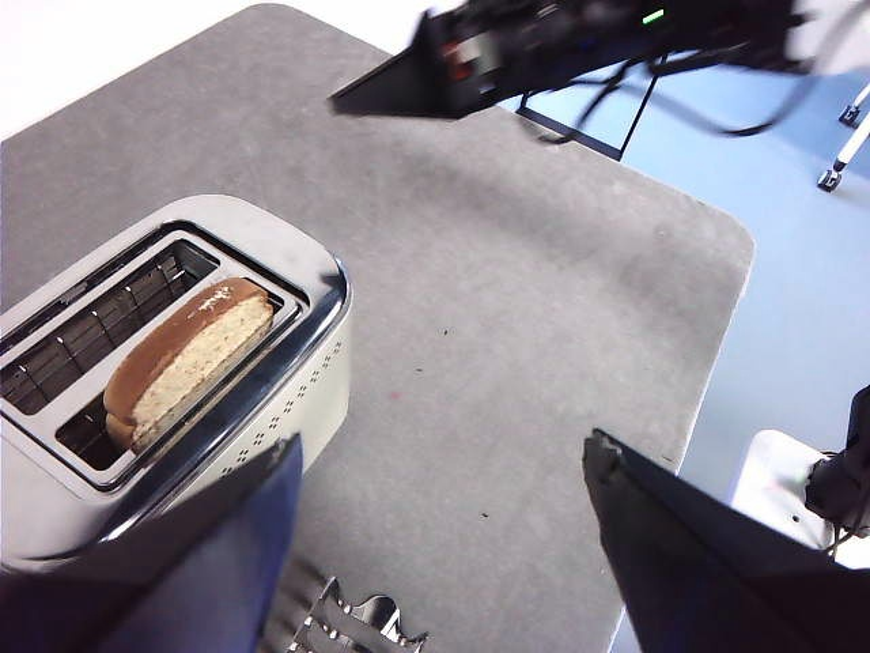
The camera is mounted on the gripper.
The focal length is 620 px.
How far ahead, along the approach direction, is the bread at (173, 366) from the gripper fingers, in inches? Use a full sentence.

Depth-wise, along the approach, the bread at (173, 366) lies in front of the fingers by 6.7 in.

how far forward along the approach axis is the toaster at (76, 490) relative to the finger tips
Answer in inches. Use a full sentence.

Along the gripper's pointing direction, the toaster at (76, 490) lies ahead of the fingertips by 5.8 in.

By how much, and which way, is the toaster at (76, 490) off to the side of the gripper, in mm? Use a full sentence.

The side offset from the fingertips to the toaster at (76, 490) works out to 185 mm left.

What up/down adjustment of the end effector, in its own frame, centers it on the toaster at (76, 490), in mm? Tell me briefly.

Move the gripper 114 mm down.

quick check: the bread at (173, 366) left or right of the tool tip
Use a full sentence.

With respect to the fingers, the bread at (173, 366) is located on the left.

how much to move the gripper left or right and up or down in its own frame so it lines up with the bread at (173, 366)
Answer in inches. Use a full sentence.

It's 5.4 in left and 2.2 in down in the gripper's frame.

